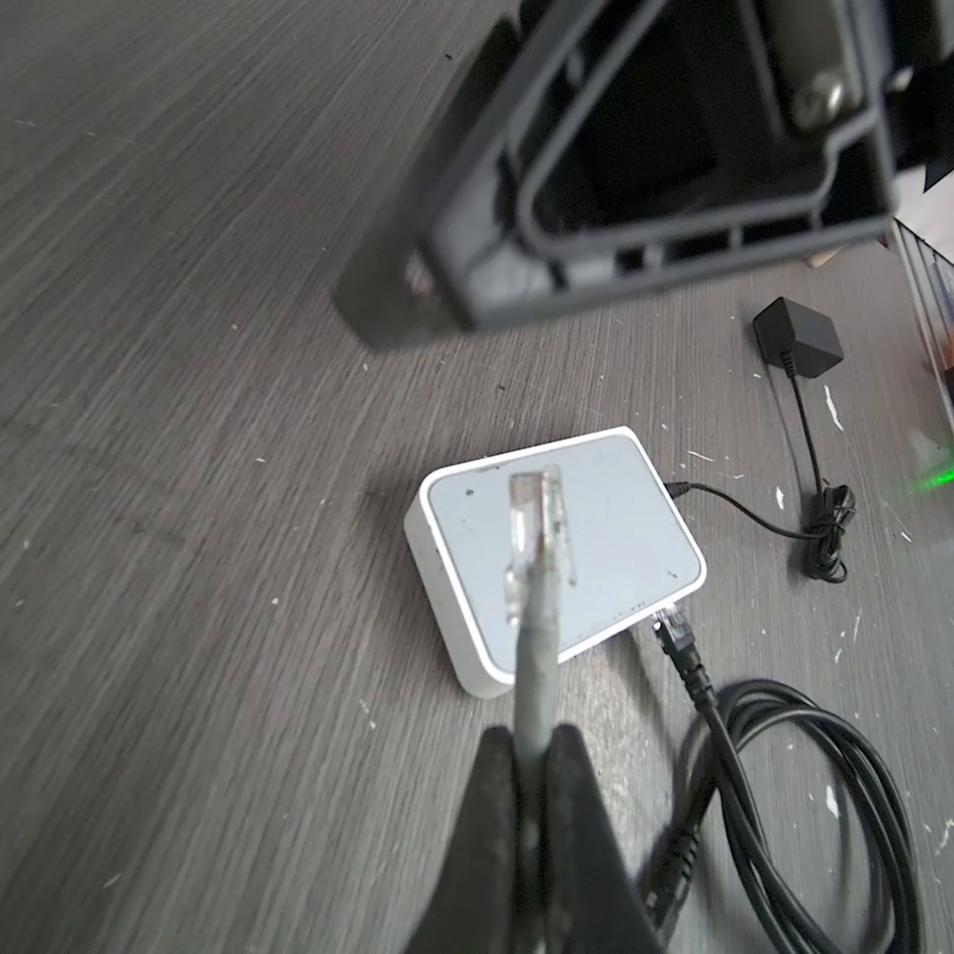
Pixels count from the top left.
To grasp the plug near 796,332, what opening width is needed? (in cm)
About 4.2 cm.
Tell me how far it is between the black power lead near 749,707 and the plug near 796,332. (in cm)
About 21.8 cm.
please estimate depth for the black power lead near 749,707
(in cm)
About 22.6 cm.
